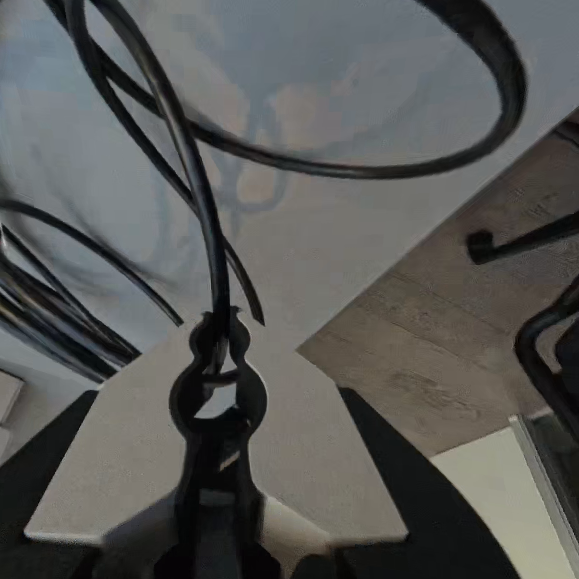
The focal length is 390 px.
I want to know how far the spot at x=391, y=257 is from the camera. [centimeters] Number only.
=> 27
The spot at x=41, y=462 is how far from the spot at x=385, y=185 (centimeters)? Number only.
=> 21
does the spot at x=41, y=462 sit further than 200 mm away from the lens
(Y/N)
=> N
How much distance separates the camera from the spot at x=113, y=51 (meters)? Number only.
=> 0.18
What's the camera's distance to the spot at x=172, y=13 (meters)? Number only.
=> 0.17
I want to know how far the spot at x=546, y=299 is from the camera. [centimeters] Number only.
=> 139
